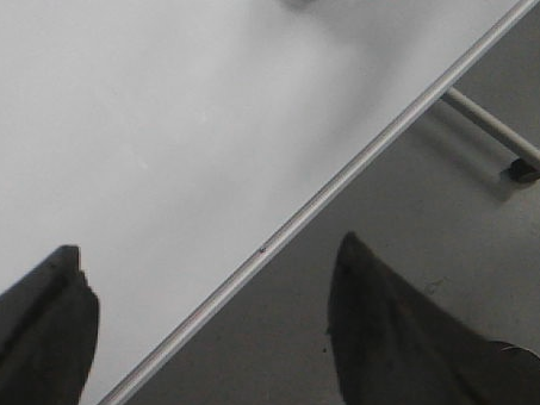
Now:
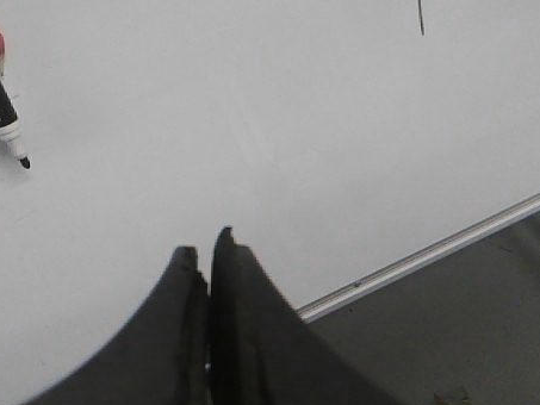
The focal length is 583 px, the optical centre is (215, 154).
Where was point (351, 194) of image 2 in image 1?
[233, 163]
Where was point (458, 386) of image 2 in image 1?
hidden
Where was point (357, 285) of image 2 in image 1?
[262, 250]
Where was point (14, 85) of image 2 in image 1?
out of view
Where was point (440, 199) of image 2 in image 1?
[325, 136]
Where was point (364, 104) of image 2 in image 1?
[219, 65]
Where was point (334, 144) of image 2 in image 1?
[199, 118]
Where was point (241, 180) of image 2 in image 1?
[106, 190]
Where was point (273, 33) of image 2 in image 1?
[89, 17]
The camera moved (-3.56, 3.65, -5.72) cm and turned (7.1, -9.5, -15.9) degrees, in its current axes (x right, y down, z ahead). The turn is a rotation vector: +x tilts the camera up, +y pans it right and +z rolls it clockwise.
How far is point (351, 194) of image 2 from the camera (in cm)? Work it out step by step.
In image 1: (233, 163)
Lens distortion: small
Corrected for the turn = (233, 163) rotated by (-7.1, 9.5, 15.9) degrees = (317, 254)
Shift in y = 254 - 194 = 60 px
Pixels from centre = 254 - 154 = 100 px
Depth = (focal length * move down - pixels from centre * move ahead) / shift = (583 * 3.65 - 100 * (-5.72)) / 60 = (2127.95 - (-572)) / 60 = 2699.95 / 60 = 45.0 cm
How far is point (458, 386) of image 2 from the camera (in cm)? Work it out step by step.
In image 1: hidden, so can't triangulate
Estimated depth: about 111.7 cm
